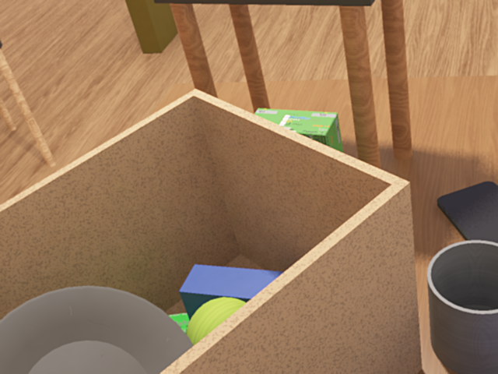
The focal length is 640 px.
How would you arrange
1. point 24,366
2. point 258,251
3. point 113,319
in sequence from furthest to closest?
point 258,251, point 113,319, point 24,366

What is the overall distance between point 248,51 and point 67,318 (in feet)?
1.482

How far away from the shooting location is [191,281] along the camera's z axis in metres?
0.619

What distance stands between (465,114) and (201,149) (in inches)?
16.52

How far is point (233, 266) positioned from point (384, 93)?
39.6 cm

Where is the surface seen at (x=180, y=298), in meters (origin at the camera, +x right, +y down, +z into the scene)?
(-0.077, 0.123, 0.711)

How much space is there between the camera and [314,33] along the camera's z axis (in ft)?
8.331

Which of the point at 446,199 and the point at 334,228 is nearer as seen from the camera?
the point at 334,228

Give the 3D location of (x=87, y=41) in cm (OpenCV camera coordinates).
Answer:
(-75.0, -67.4, 296.6)

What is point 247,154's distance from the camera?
0.602m

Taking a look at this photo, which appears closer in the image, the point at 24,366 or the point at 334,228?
the point at 24,366

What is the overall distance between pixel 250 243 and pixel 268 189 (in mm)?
120

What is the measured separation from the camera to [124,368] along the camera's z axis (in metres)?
0.526

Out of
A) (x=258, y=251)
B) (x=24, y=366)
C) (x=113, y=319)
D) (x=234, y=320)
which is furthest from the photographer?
(x=258, y=251)

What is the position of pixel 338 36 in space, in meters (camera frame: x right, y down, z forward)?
(0.346, -0.585, 2.481)

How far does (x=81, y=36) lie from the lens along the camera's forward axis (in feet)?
9.958

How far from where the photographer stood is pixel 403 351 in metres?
0.548

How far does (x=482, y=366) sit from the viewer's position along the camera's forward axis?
1.820ft

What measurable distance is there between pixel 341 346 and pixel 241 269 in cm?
16.7

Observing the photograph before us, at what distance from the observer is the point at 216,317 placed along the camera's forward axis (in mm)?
540

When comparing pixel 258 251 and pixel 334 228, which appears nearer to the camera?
pixel 334 228

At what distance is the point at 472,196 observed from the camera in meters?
0.738

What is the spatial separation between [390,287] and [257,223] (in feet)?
0.681
